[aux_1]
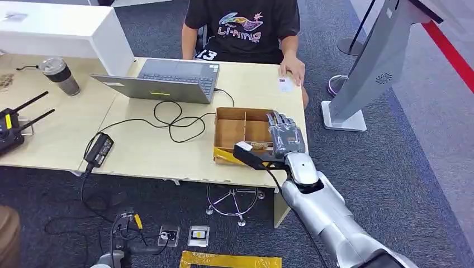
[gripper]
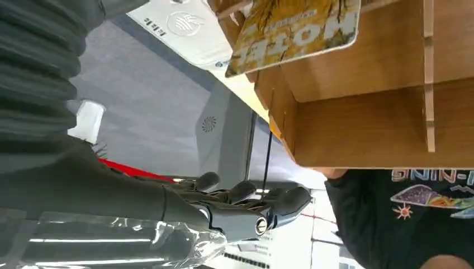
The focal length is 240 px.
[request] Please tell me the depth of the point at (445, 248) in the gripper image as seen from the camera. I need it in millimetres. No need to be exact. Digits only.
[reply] 587
